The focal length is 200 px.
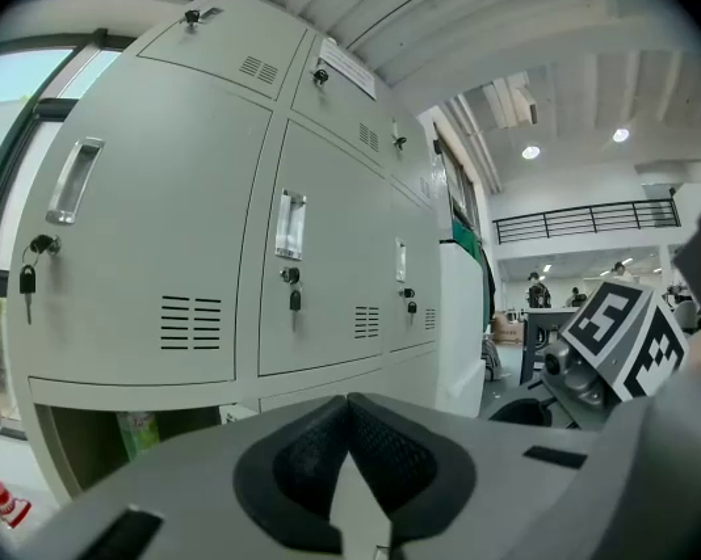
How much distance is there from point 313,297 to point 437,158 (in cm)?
264.7

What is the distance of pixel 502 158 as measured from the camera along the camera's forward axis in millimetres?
4373

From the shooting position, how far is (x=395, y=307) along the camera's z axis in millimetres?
441

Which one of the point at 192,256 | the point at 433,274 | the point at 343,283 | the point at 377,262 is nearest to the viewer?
the point at 192,256

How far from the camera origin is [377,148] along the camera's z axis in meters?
0.456

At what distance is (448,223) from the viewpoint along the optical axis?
1007 millimetres

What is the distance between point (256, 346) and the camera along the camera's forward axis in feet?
0.748

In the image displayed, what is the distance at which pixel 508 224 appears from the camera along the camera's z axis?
16.757ft

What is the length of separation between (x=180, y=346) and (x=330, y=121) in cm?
46.5

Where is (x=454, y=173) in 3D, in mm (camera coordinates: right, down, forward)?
(2519, -2603, 4237)

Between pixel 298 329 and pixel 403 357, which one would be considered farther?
pixel 403 357

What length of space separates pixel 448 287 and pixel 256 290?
1.991 ft

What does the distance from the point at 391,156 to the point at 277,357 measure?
22.00 inches

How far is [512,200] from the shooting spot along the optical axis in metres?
4.909

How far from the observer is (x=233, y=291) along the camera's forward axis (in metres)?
0.216

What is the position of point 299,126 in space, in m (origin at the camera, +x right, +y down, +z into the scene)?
(-0.087, -0.275, 0.301)

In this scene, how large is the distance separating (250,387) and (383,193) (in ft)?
1.530

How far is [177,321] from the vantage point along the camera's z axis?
6.65 inches

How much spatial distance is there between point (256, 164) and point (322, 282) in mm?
201

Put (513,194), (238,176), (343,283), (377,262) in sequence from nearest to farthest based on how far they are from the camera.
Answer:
(238,176) < (343,283) < (377,262) < (513,194)

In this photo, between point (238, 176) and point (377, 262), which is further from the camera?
point (377, 262)

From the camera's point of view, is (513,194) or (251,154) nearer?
(251,154)

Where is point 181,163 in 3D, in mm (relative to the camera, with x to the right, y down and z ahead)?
(-201, -145, 177)
